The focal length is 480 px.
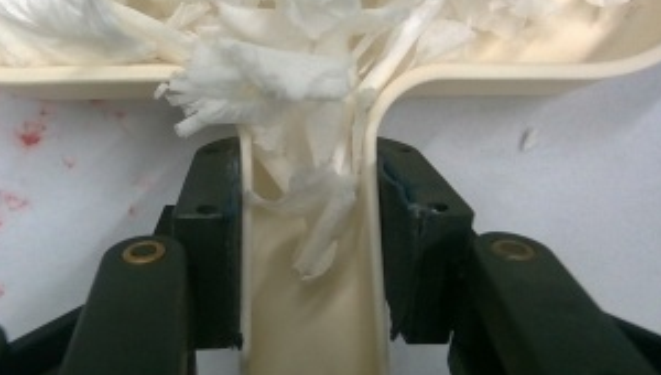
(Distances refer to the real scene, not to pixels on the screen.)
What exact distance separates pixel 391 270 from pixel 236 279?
0.082 feet

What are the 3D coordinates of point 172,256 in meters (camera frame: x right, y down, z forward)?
(-0.020, 0.009, 0.058)

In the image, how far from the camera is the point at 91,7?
80mm

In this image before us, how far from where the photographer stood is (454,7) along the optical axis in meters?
0.096

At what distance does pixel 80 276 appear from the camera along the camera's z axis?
10.2cm

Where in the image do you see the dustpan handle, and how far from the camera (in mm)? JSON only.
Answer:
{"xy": [311, 331], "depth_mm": 90}

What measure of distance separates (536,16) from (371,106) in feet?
0.143

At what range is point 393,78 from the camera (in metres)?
0.091

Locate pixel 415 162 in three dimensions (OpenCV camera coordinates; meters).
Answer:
(0.014, -0.004, 0.083)

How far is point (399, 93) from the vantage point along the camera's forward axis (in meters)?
0.087

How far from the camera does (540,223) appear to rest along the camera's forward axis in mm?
116

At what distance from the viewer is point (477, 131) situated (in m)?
0.117

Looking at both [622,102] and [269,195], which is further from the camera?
[622,102]

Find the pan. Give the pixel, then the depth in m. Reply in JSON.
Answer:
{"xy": [494, 71], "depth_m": 0.090}

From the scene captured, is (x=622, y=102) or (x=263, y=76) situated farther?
(x=622, y=102)

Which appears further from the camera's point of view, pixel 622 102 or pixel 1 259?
pixel 622 102

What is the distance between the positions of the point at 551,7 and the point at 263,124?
0.066 meters

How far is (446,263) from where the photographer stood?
0.070 metres

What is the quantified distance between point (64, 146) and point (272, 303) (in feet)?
0.201
